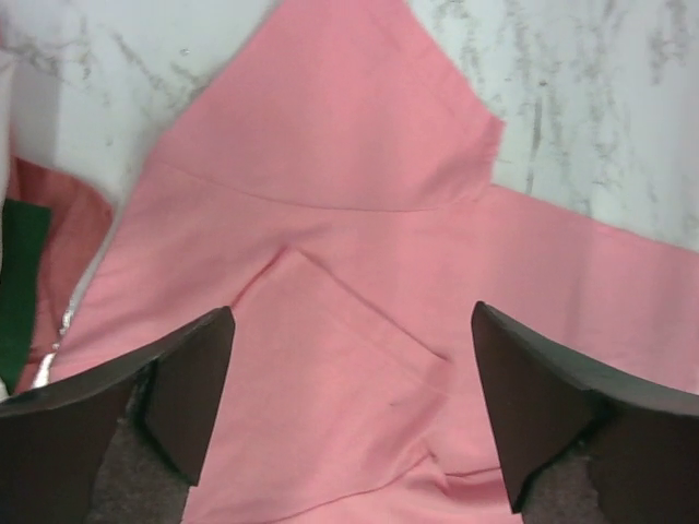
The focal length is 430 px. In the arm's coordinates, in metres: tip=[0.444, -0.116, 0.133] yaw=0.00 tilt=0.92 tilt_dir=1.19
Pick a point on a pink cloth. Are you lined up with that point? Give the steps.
Pink cloth: at (319, 197)
Spot straight below the gripper: (266, 286)
Gap right in the image ≈ 0.034 m
Gap up in the image ≈ 0.055 m
Image right, in the arm's axes = (cos(yaw), sin(yaw)) = (cos(0.00), sin(0.00)) = (1.000, 0.000)
Image up, in the arm's axes = (-sin(yaw), cos(yaw)) = (0.000, 1.000)
Move = gap right · image right + gap up · image up = 0.034 · (1.000, 0.000) + 0.055 · (0.000, 1.000) = (0.034, 0.055) m
Target = tip + move = (0.444, -0.116) + (0.034, 0.055) = (0.478, -0.061) m
Distance to move = √(0.034² + 0.055²) = 0.065 m
Lined up (within 0.02 m)? 0.065 ≥ 0.02, so no
